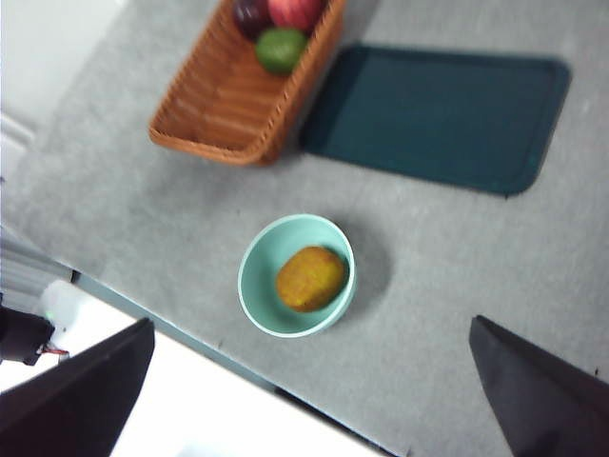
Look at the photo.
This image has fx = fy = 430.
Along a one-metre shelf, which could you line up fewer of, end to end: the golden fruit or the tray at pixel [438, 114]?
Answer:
The tray.
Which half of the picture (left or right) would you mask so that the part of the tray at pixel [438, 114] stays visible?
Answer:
Left.
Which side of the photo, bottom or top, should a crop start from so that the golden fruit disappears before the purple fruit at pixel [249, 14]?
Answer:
Bottom.
